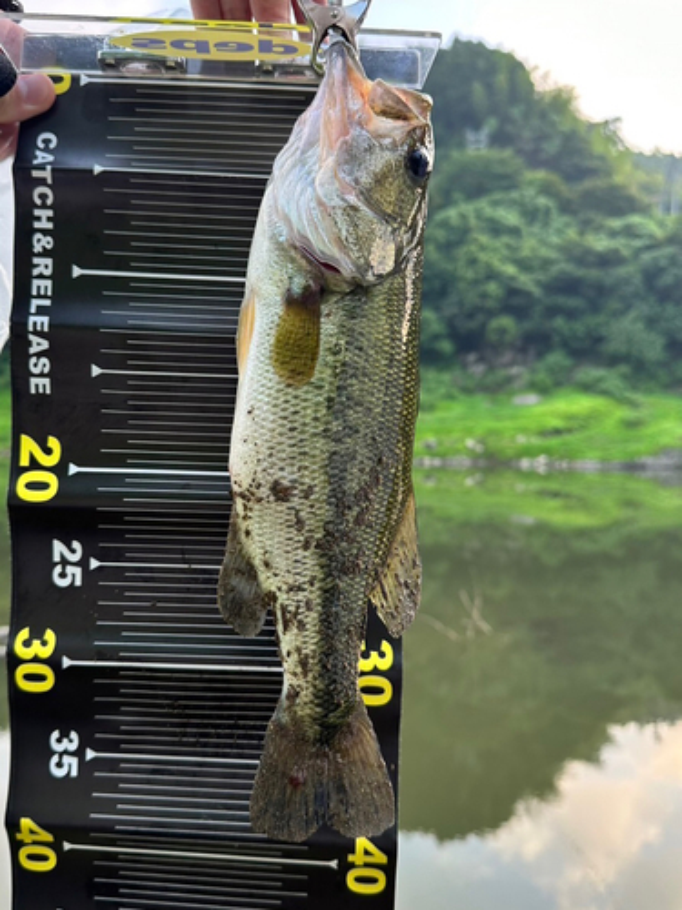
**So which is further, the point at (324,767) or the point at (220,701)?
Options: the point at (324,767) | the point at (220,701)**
the point at (220,701)

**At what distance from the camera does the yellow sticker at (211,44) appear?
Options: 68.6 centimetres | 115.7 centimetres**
68.6 centimetres

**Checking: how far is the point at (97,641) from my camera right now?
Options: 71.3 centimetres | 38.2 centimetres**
71.3 centimetres

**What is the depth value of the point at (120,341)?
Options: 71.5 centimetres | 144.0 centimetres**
71.5 centimetres

